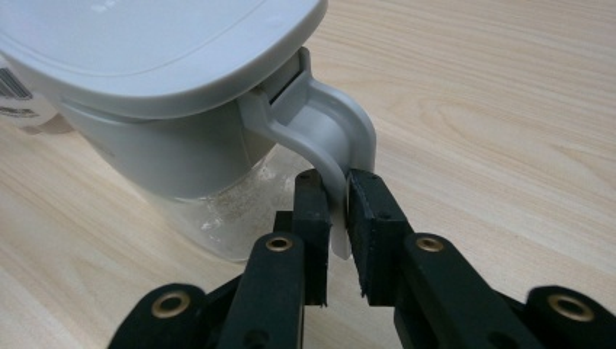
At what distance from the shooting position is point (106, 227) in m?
0.173

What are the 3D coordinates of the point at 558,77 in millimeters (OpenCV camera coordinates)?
(177, -68, 221)

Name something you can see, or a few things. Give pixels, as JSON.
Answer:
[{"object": "white container", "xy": [167, 87]}]

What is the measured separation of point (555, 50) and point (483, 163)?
134 millimetres

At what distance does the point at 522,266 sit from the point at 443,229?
0.039 meters

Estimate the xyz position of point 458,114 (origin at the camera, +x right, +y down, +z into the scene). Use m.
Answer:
(0.099, -0.039, 0.207)

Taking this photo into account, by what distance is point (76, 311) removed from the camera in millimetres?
150

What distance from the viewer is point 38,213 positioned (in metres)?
0.181

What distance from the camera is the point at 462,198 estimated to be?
0.172m

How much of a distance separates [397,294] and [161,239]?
0.135 meters

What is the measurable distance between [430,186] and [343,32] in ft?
0.512

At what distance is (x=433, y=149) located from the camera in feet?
0.629

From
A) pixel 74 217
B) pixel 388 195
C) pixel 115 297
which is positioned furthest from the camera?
pixel 74 217

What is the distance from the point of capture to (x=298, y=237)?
7.3cm

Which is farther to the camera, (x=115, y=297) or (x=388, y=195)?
(x=115, y=297)

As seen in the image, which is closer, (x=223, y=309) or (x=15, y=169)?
(x=223, y=309)

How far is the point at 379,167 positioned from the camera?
0.611 feet

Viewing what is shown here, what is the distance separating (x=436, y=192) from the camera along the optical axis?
0.175m
